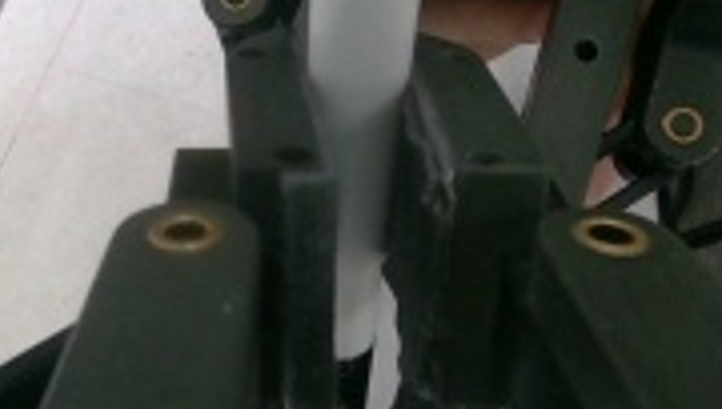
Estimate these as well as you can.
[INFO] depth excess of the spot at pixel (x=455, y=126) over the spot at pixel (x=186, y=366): 0.025 metres
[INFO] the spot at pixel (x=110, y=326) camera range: 0.064 metres
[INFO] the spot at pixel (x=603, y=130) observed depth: 0.133 metres
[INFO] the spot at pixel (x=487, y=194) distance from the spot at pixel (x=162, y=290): 0.030 metres
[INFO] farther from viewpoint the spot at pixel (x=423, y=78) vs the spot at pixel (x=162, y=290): The spot at pixel (x=423, y=78)
